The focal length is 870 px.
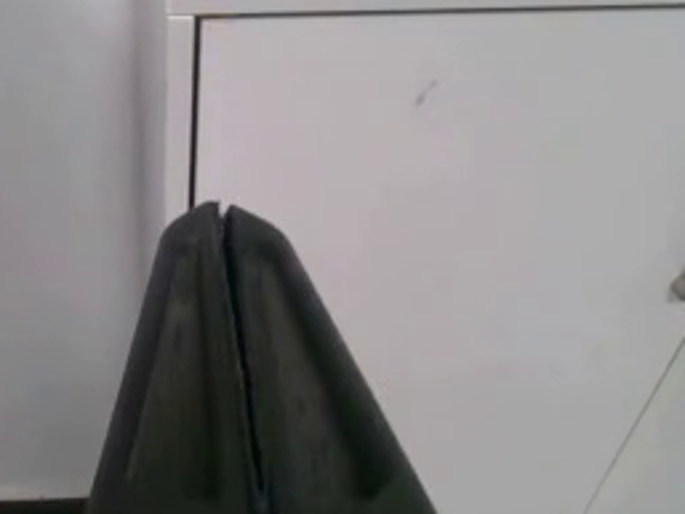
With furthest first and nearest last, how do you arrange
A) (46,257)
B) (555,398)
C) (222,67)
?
(46,257) → (555,398) → (222,67)

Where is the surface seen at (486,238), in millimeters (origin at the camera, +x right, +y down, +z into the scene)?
(60, -8, 402)

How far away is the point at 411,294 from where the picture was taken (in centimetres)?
41.2

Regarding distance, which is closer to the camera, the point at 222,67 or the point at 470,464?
the point at 222,67

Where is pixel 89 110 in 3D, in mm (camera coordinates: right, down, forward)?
(-187, -109, 626)

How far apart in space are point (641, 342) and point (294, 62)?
235 millimetres

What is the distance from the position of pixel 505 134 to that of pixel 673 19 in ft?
0.237

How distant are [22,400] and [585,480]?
51.0 centimetres

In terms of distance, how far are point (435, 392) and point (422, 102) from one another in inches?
6.42

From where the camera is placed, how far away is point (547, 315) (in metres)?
0.437

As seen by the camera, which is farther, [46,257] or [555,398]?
[46,257]

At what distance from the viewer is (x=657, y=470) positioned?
0.542 meters

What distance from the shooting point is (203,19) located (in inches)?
12.64

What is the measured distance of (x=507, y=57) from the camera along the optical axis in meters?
0.355

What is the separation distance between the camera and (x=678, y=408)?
0.505 meters

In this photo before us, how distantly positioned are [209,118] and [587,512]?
1.167ft

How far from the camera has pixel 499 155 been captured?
0.378 meters

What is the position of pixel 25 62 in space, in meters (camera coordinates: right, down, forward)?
(-0.225, -0.140, 0.592)

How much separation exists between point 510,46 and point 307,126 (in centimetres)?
8.1

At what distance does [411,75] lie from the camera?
35.1 cm

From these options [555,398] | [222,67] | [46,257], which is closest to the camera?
[222,67]

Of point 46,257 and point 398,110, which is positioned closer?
point 398,110

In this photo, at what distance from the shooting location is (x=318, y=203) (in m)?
0.374
